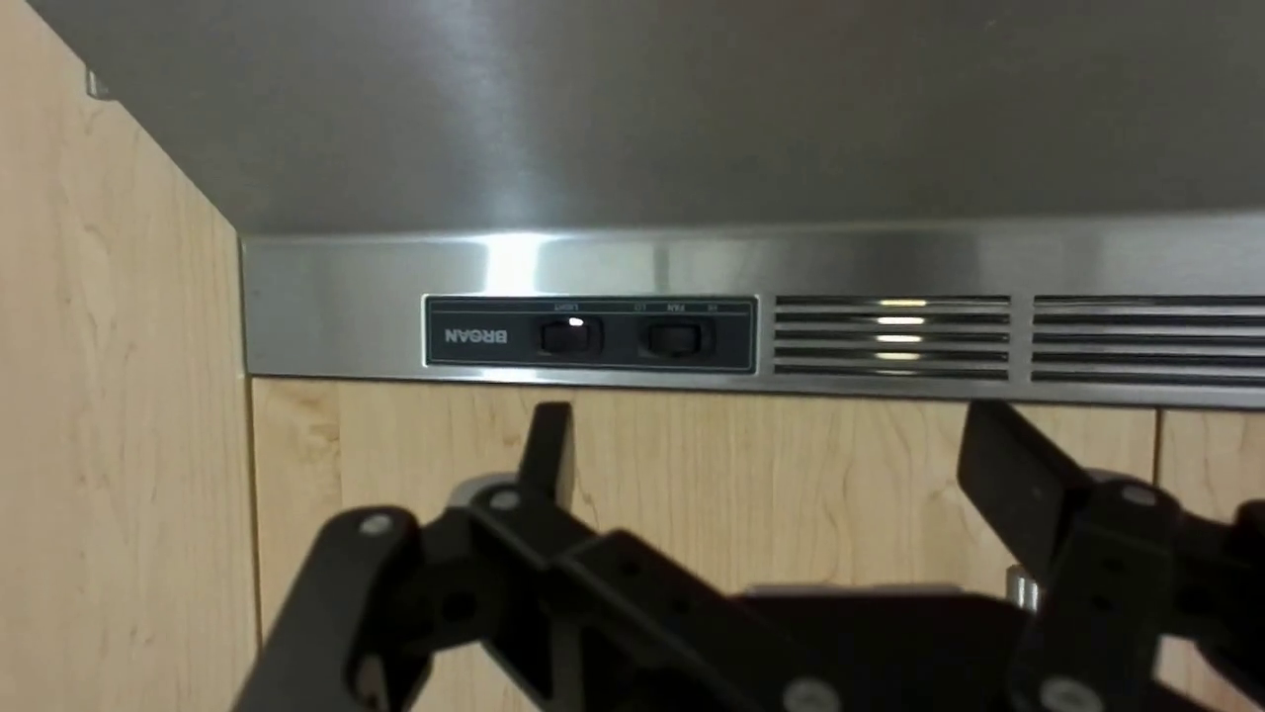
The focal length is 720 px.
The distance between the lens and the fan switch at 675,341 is 28.8 cm.
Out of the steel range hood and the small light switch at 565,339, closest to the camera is the steel range hood.
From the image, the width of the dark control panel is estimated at 3.0 cm.
